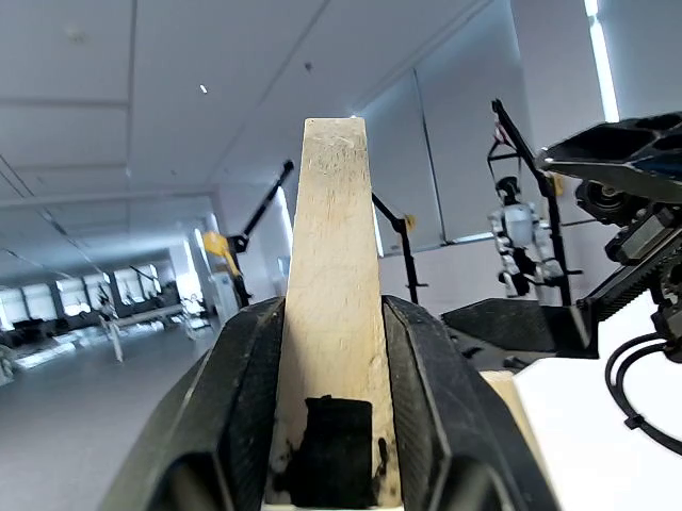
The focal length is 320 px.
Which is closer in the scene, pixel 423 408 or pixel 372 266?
pixel 423 408

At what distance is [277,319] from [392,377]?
32 mm

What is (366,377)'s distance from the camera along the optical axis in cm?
7.9

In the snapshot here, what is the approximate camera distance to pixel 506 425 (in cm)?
5.4

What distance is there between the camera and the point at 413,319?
0.076 m

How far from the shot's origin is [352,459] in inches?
2.71

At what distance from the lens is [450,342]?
0.228ft

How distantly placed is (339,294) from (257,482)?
0.048 m

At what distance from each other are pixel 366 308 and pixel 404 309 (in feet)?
0.037

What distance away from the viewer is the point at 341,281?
3.67 inches

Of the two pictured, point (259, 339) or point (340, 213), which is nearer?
point (259, 339)

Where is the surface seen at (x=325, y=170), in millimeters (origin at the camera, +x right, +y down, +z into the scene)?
(-6, -41, 122)

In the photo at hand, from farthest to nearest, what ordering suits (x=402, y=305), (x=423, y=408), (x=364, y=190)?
(x=364, y=190)
(x=402, y=305)
(x=423, y=408)

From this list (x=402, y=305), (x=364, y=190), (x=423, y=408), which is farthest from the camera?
(x=364, y=190)

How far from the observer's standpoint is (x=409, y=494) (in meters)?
0.062

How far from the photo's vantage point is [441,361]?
63 mm

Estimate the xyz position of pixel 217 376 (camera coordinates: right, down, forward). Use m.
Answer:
(-0.023, 0.018, 0.060)

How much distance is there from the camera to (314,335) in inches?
3.29

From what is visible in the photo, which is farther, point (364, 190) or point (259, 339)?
point (364, 190)

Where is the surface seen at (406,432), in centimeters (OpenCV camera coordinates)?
(1.3, 3.1, 6.4)

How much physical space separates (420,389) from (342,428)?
0.023 meters

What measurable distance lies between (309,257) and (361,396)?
0.146ft
